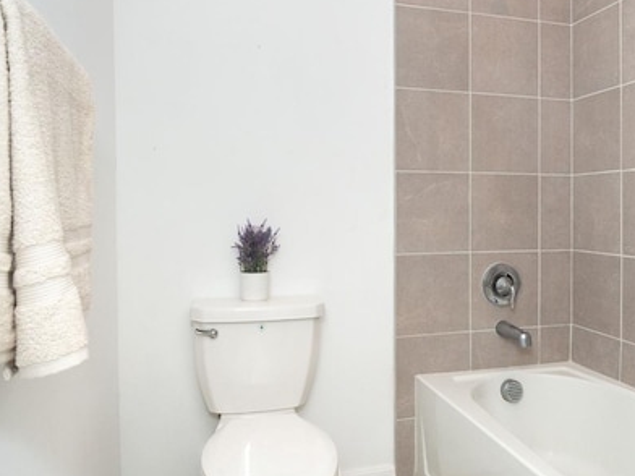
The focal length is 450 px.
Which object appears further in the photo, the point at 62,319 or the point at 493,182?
the point at 493,182

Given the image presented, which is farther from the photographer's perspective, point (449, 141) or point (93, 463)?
point (449, 141)

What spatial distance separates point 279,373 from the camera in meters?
1.50

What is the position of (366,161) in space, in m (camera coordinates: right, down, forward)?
(0.19, -0.29, 1.65)

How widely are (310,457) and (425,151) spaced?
110 cm

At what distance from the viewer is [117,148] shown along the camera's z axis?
59.6 inches

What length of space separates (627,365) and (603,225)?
0.50 meters

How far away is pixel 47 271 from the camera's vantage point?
554 millimetres

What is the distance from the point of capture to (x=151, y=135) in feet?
5.01

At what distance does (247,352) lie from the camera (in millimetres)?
1480

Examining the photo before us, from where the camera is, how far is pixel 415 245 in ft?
5.52

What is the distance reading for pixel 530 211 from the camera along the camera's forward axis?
68.7 inches

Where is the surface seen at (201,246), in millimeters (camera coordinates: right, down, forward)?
(-392, 27, 1577)

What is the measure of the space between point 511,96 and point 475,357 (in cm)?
104

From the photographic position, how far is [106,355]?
142cm

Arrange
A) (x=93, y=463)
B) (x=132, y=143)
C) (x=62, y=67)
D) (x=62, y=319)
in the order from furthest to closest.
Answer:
(x=132, y=143) → (x=93, y=463) → (x=62, y=67) → (x=62, y=319)

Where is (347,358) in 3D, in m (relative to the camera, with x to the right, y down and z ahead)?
(0.12, 0.45, 1.69)

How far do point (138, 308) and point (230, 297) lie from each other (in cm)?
30

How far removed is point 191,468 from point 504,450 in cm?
106

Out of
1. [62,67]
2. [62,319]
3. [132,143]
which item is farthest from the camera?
[132,143]

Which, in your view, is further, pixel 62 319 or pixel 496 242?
pixel 496 242

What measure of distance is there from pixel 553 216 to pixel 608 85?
528mm

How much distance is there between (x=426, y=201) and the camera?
1.68m
